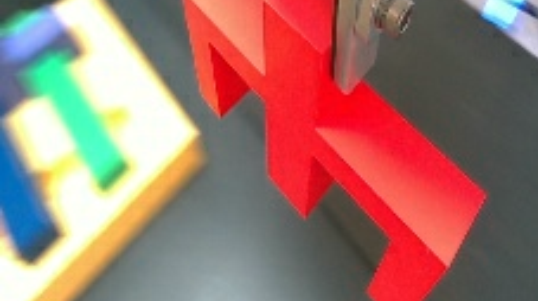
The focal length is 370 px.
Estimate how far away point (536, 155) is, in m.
0.300
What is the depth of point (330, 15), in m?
0.141
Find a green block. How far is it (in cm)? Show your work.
Pixel: (48, 77)
Opposite edges: (40, 57), (107, 185)
Size in the image = sqrt((107 - 40)^2 + (185 - 57)^2) = 144 px
Real size ≈ 14.2 cm
Distance from the camera = focal length * real size / size in the image = 370 * 14.2 / 144 = 36.5 cm
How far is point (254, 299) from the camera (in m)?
0.374
